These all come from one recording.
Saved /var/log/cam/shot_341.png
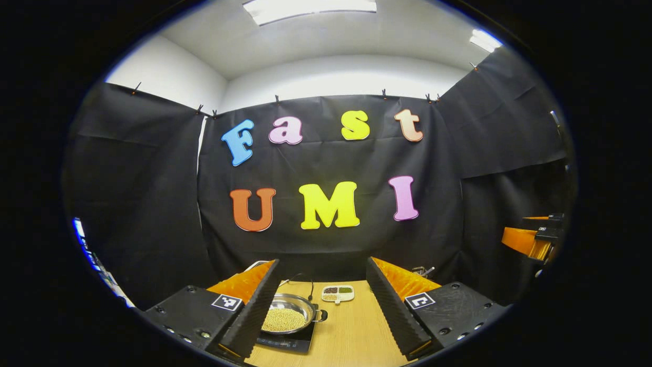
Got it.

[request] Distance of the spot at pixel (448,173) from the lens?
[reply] That's 89.0 centimetres.
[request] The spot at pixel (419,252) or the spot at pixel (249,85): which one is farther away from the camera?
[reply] Probably the spot at pixel (249,85).
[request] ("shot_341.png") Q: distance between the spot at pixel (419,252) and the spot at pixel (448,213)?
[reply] roughly 33.5 centimetres
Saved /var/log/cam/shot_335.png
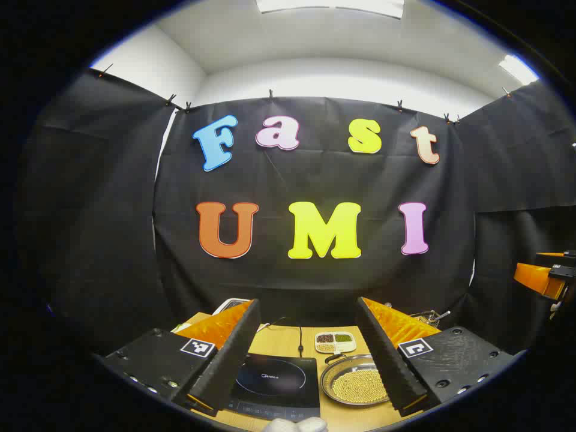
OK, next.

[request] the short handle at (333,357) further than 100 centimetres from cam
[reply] No.
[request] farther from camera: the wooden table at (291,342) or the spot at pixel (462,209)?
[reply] The spot at pixel (462,209) is more distant.
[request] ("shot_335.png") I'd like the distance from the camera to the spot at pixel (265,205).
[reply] The depth is 86.3 centimetres.
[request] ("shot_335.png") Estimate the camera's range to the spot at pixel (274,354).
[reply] I'd estimate 50.6 centimetres.
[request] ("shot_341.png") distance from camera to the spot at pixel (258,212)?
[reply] It's roughly 94.5 centimetres from the lens.
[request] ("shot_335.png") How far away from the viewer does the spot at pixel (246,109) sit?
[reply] Close to 92.6 centimetres.
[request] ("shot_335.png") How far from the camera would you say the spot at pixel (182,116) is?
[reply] Roughly 96.0 centimetres from the viewpoint.
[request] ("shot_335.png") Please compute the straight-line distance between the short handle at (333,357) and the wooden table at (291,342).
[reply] My estimate is 18.8 centimetres.
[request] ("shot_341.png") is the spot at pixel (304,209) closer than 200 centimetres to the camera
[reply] Yes.
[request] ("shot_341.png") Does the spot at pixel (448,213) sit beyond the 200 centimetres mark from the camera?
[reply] No.
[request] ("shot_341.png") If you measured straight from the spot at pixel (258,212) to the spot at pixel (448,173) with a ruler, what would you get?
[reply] I'd say 124.5 centimetres.
